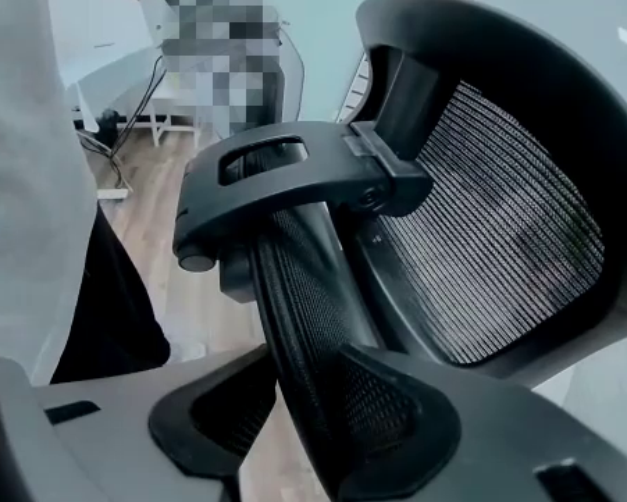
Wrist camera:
[INFO] the spot at (192, 355) observed depth: 69 cm
[INFO] the spot at (168, 252) depth (from camera): 87 cm
[INFO] depth reading for the spot at (138, 237): 85 cm
[INFO] depth at the spot at (160, 199): 100 cm
[INFO] the spot at (192, 355) distance from the spot at (168, 252): 48 cm
[INFO] point-to-point distance the spot at (138, 237)–the spot at (160, 199): 27 cm
